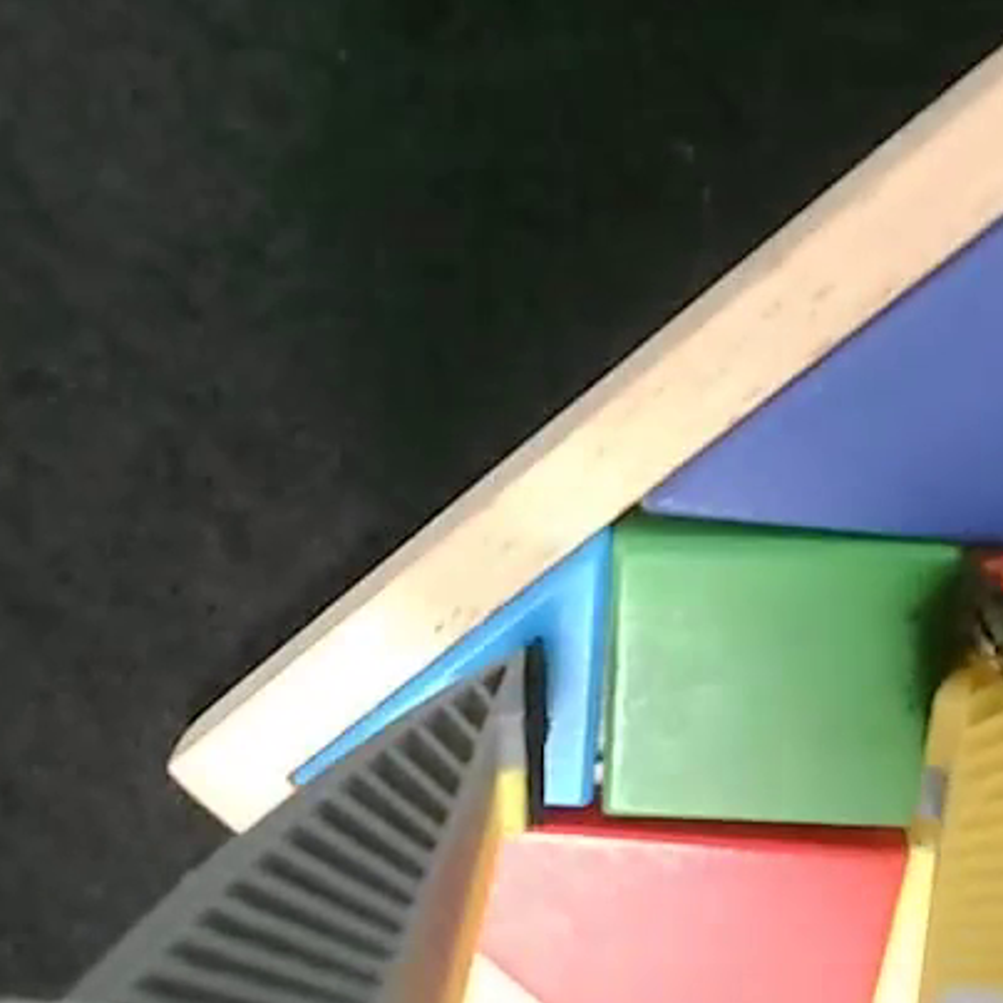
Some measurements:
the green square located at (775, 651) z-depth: 11.4 centimeters.
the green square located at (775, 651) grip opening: 3.3 centimeters.
